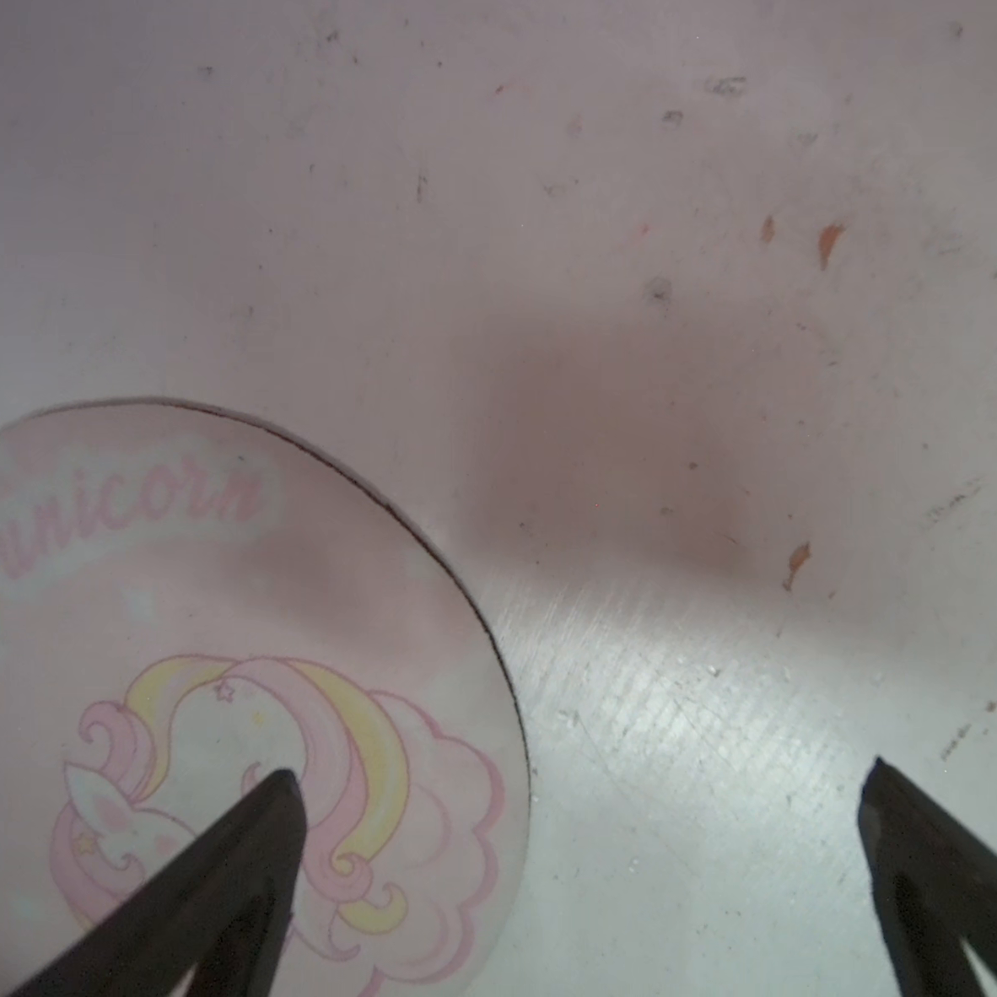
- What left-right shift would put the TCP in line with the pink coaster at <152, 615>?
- 10.3 cm to the left
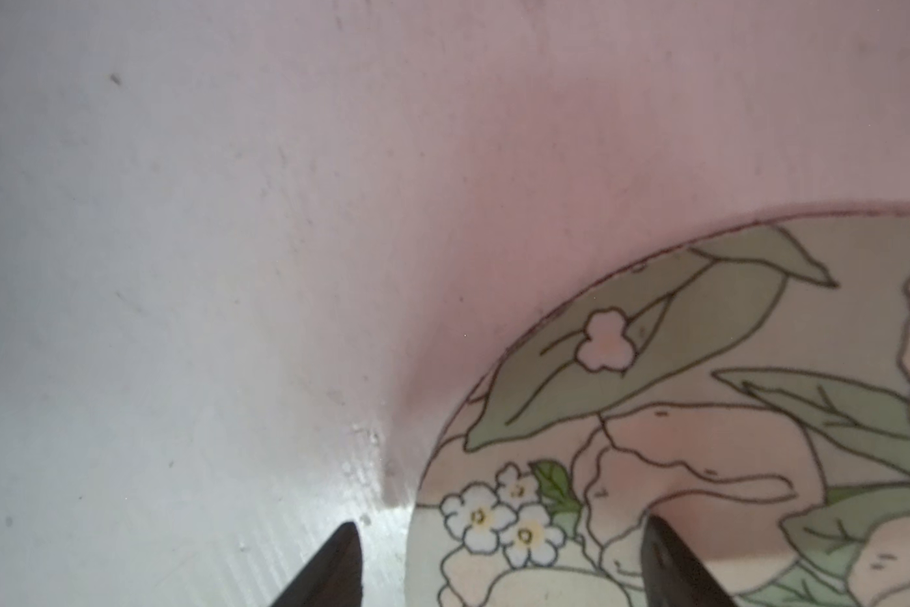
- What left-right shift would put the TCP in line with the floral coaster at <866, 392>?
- 6.8 cm to the right
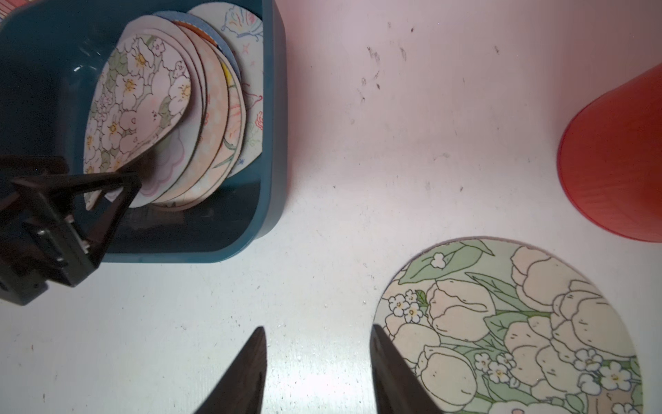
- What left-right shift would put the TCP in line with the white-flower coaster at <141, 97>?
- 18.9 cm to the left
